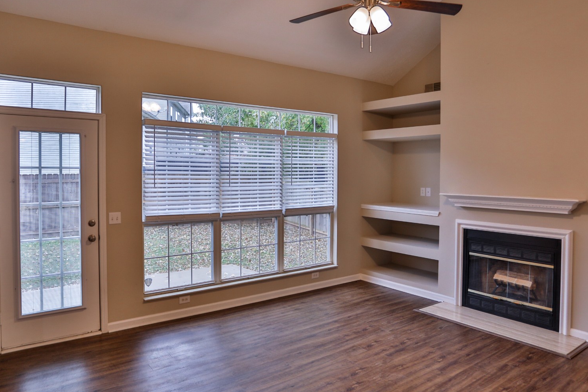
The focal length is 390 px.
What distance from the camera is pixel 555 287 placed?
3.70 meters

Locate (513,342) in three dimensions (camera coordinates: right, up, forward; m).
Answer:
(2.00, -1.32, 3.60)

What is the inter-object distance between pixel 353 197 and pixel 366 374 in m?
2.84

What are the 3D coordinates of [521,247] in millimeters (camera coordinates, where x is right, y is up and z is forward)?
(2280, -506, 3911)

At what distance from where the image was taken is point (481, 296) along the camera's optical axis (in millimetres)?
4268

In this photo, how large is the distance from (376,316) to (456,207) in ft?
4.99

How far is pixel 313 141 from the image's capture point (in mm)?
5139

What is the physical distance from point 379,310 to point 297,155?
2.10 meters

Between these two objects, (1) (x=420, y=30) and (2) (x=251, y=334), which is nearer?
(2) (x=251, y=334)

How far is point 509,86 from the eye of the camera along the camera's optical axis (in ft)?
12.8

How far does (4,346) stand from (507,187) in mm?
4872

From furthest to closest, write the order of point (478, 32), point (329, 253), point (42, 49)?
point (329, 253) > point (478, 32) > point (42, 49)

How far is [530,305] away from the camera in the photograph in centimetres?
389

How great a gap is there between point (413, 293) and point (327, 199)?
163 cm

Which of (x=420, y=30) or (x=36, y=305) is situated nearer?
(x=36, y=305)

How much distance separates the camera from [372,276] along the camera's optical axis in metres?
5.58

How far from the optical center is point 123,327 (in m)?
3.87

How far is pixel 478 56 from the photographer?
162 inches

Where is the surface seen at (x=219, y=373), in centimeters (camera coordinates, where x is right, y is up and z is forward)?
(-58, -136, 307)

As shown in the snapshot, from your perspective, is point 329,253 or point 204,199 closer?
point 204,199

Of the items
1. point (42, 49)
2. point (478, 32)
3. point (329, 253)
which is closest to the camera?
point (42, 49)

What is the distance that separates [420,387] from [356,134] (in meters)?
3.49

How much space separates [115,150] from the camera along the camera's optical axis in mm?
3721
